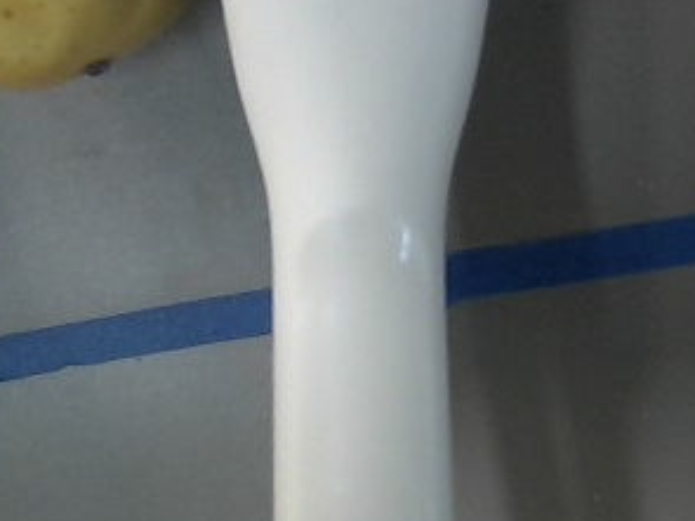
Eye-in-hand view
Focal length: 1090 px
Find the distance between the point at (x=470, y=411) and the camera. I need it in centimetres. Digits only.
Answer: 23.0
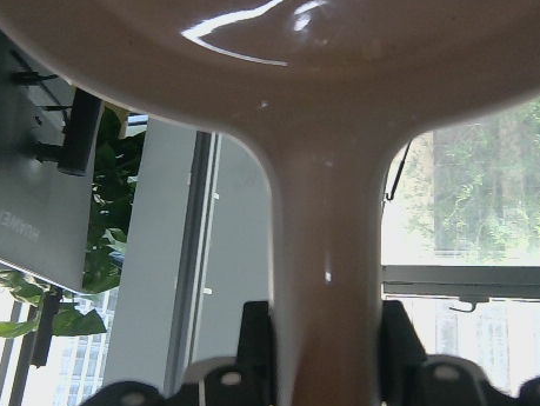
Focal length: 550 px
Find the distance between the point at (x=87, y=71) and the camera. I need it in centimetres. Digits only.
Answer: 14.8
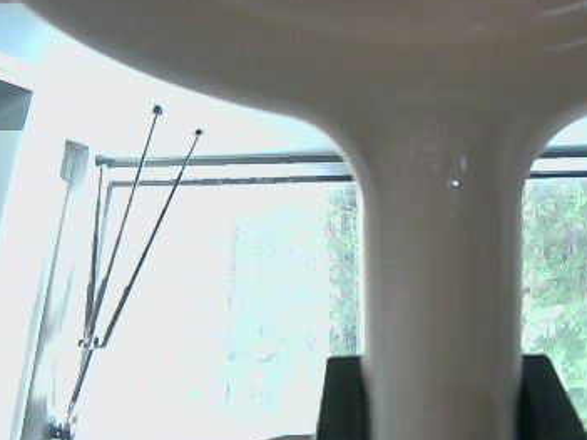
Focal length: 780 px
Find the distance between the point at (x=377, y=9) and the camera. I need it in centimetres. Digits only.
Answer: 17.7
